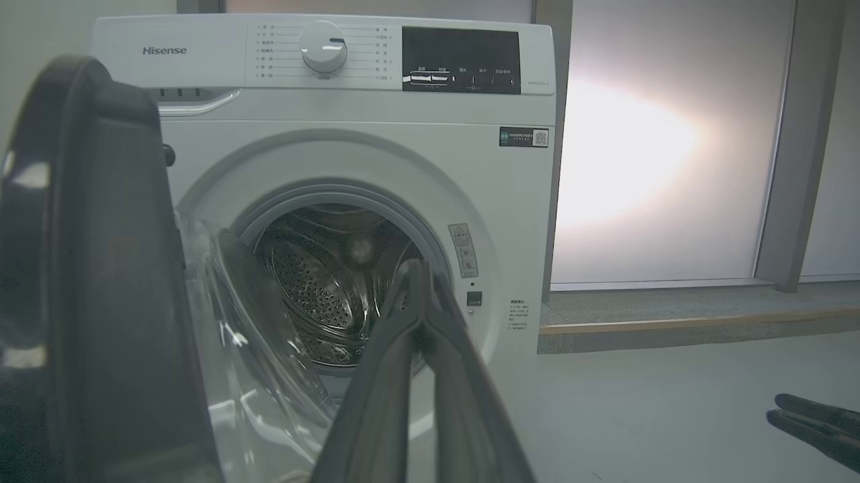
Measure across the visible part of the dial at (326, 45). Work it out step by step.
True span ~ 5.2 cm
Edges: (301, 54), (343, 40)
Span in pixels = sqrt((343 - 301)**2 + (54 - 40)**2) = 44 px
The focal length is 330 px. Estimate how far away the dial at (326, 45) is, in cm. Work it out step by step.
Depth = focal length * true span / span in pixels = 330 * 5.2 / 44 = 39.0 cm
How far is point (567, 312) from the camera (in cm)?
124.0
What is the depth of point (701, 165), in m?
1.27
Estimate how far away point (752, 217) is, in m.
1.33
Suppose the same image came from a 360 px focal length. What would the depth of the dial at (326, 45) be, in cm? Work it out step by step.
Depth = focal length * true span / span in pixels = 360 * 5.2 / 44 = 42.5 cm
